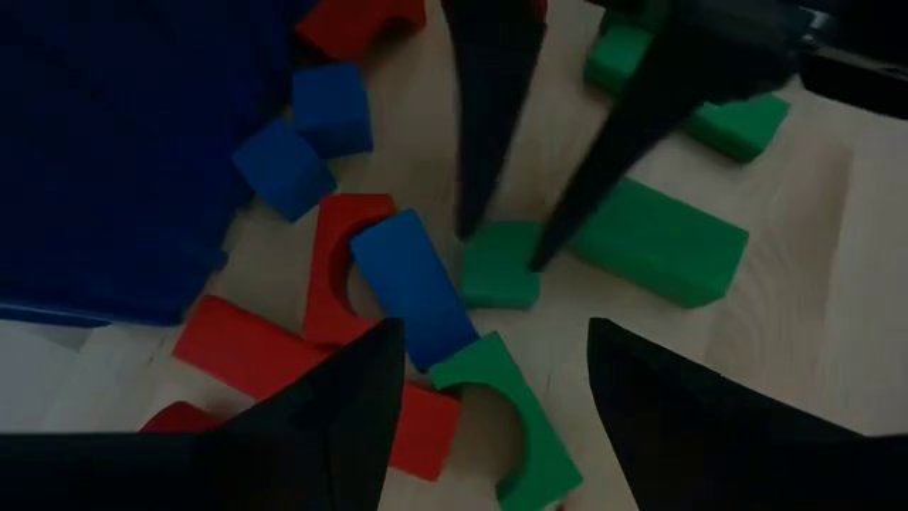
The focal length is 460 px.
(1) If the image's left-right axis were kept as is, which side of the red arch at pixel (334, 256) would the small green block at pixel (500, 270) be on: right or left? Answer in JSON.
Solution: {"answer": "right"}
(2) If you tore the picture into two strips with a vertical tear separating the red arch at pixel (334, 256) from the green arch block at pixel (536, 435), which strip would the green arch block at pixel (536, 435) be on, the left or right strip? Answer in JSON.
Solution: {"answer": "right"}
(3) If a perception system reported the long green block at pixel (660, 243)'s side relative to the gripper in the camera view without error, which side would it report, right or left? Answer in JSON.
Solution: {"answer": "right"}
